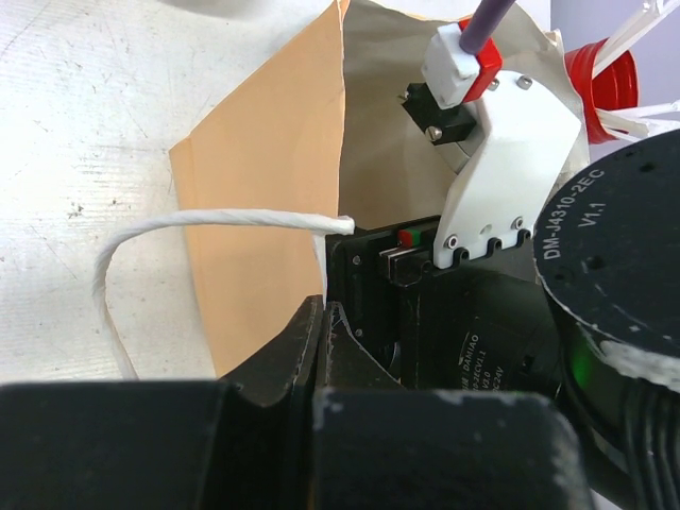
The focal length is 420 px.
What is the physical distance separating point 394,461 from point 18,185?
35.2 cm

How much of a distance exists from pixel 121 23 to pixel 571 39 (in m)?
0.66

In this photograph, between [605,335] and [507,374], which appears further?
[507,374]

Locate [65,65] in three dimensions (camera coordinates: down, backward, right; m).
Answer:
(-0.142, -0.301, -0.199)

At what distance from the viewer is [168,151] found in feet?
1.12

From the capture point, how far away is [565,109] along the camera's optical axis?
0.508 ft

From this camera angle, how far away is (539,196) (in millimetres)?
166

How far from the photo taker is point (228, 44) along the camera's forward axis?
36.6cm

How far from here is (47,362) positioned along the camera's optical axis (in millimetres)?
302

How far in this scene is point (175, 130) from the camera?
345mm

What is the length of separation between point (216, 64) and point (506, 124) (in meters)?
0.30

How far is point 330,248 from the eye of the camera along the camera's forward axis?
0.497 feet

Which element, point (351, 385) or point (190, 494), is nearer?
point (190, 494)

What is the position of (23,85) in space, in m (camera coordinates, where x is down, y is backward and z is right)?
(-0.122, -0.289, -0.219)

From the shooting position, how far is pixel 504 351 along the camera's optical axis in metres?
0.14

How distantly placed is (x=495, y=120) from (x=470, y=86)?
1.4cm

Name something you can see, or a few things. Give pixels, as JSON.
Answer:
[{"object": "white twisted paper handle", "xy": [191, 221]}]

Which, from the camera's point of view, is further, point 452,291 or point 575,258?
point 452,291
